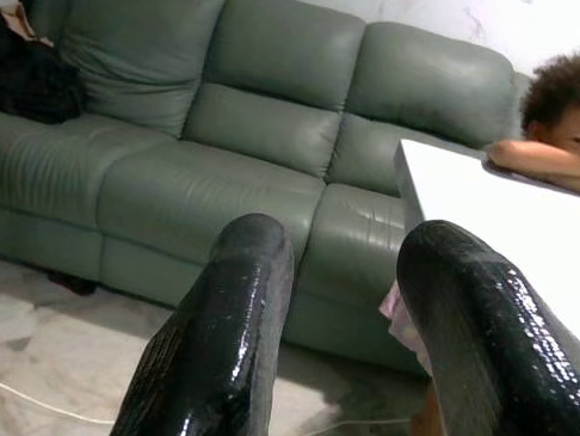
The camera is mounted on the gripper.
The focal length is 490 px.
(1) Tell me the distance between the spot at (568,149) and the spot at (91,397). Give it in centimetres. Reply in plain English.
Solution: Going straight from the spot at (568,149) to the spot at (91,397) covers 105.8 cm.
(2) The spot at (315,423) — depth in centimetres? Reply in plain English.
Solution: The spot at (315,423) has a depth from the camera of 111.1 cm.
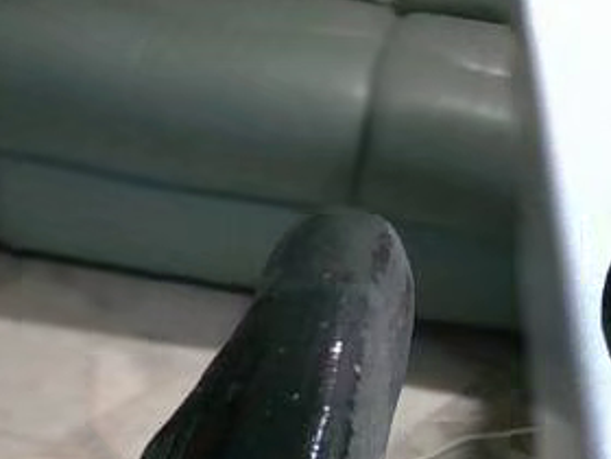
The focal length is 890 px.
(3) Tell me the distance between the spot at (166,431) and the spot at (391,318). Give it in centimetres. Reply in plain English.
Solution: Going straight from the spot at (166,431) to the spot at (391,318) covers 2.7 cm.
(4) The spot at (579,180) — depth in centimetres? Reply in plain English.
Solution: The spot at (579,180) has a depth from the camera of 31.4 cm.
